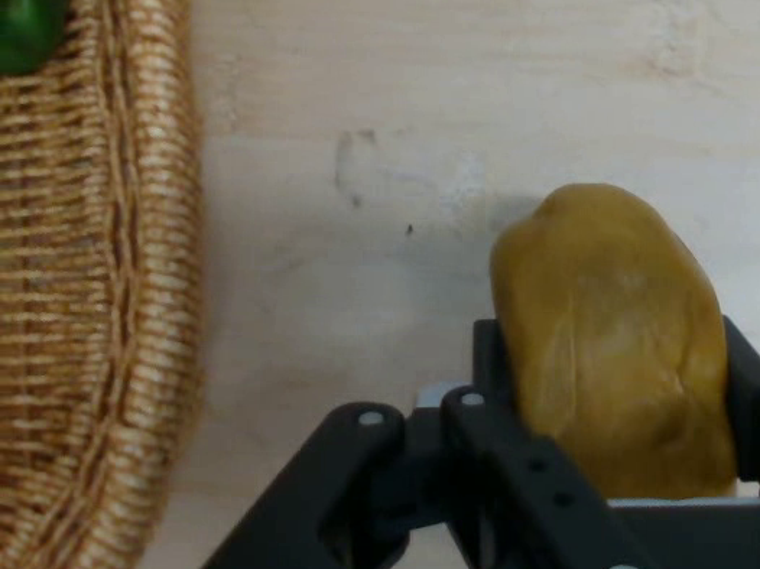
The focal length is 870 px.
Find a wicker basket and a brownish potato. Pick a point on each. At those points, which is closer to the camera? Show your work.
Wicker basket: at (97, 129), depth ≈ 23.6 cm
Brownish potato: at (609, 308), depth ≈ 16.1 cm
Comparison: 16.1 < 23.6
Closer: brownish potato
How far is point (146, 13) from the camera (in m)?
0.168
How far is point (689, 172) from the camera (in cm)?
23.4
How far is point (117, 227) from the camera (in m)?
0.231
